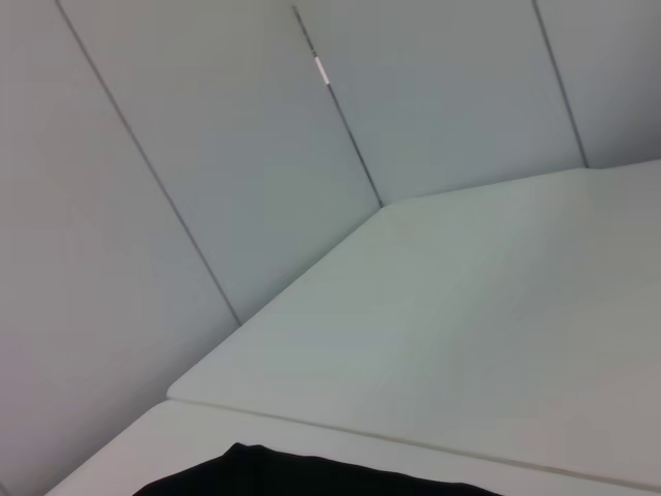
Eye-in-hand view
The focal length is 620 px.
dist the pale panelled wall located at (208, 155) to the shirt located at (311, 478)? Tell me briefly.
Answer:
approx 579 millimeters
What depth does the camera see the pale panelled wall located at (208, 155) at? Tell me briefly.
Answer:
982 millimeters.
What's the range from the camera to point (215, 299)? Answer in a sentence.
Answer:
I'd say 992 millimeters.
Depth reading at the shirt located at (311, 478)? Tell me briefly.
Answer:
Looks like 557 millimeters.
